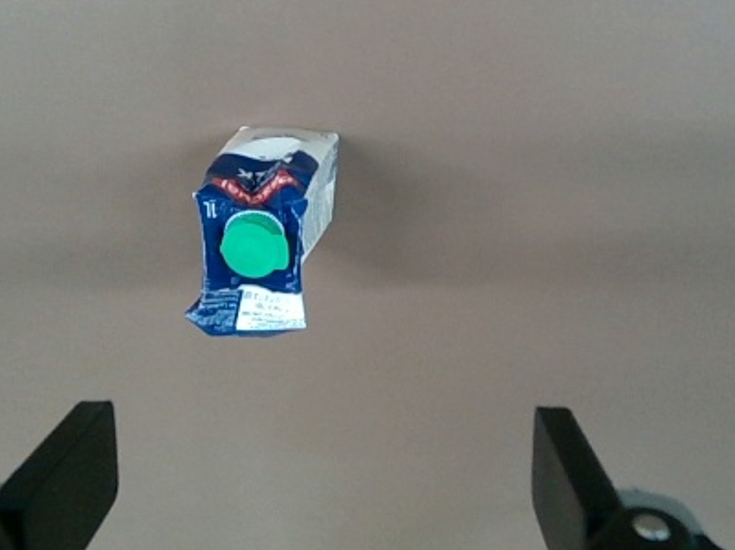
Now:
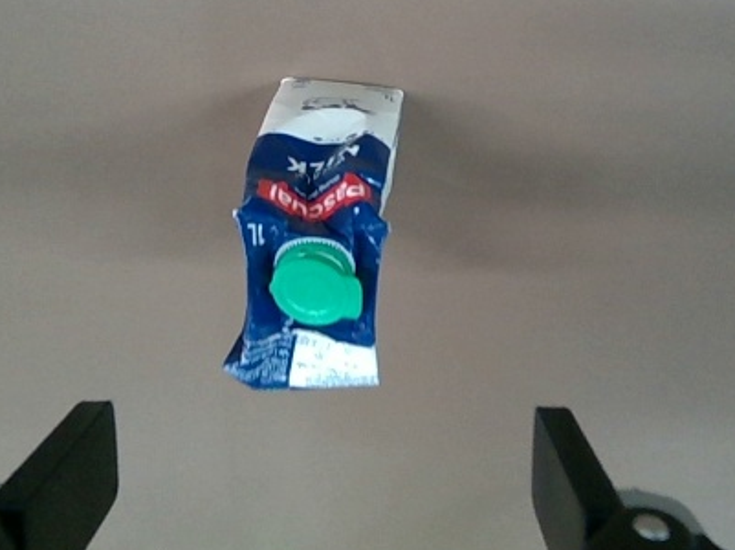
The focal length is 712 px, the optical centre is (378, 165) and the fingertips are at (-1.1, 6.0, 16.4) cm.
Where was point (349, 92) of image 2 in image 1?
[291, 131]
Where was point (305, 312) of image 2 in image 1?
[247, 268]
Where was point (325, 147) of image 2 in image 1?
[267, 162]
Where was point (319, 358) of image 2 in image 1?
[260, 307]
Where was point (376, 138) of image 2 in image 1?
[307, 154]
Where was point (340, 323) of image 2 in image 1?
[273, 275]
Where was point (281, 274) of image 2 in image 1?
[228, 237]
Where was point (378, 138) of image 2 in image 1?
[308, 154]
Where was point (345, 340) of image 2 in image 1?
[279, 290]
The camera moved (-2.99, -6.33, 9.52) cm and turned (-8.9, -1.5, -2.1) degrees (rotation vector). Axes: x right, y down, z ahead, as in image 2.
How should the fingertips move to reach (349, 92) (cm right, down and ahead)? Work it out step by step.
In image 1: (291, 131)
Lens distortion: small
With the camera's turn undone = (291, 131) rotated by (8.9, 1.5, 2.1) degrees = (312, 16)
Shift in y = 16 − 92 = -76 px
Pixels from centre = 16 − 165 = -149 px
Depth = (focal length × move down − pixels from centre × move ahead) / shift = (712 × (-6.33) − (-149) × 9.52) / (-76) = (-4506.96 − (-1418.48)) / (-76) = -3088.48 / (-76) = 40.6 cm
Right of the camera = (x − centre x) × depth / focal length = (349 − 378) × 40.6 / 712 = -1.7 cm
Down from the camera = (y − centre y) × depth / focal length = (92 − 165) × 40.6 / 712 = -4.2 cm
Offset = (right, down, depth) − fingertips = (-1.7, -4.2, 40.6) − (-1.1, 6.0, 16.4) = (-0.6, -10.2, 24.2) cm
Is that point where the fingertips would close? no
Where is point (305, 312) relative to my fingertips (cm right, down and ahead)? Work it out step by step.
In image 1: (247, 268)
Lens distortion: small
With the camera's turn undone = (247, 268) rotated by (8.9, 1.5, 2.1) degrees = (266, 152)
Shift in y = 152 − 312 = -160 px
Pixels from centre = 152 − 165 = -13 px
Depth = (focal length × move down − pixels from centre × move ahead) / shift = (712 × (-6.33) − (-13) × 9.52) / (-160) = (-4506.96 − (-123.76)) / (-160) = -4383.2 / (-160) = 27.4 cm
Right of the camera = (x − centre x) × depth / focal length = (305 − 378) × 27.4 / 712 = -2.8 cm
Down from the camera = (y − centre y) × depth / focal length = (312 − 165) × 27.4 / 712 = 5.7 cm
Offset = (right, down, depth) − fingertips = (-2.8, 5.7, 27.4) − (-1.1, 6.0, 16.4) = (-1.7, -0.3, 11.0) cm
Is that point where the fingertips would close? no
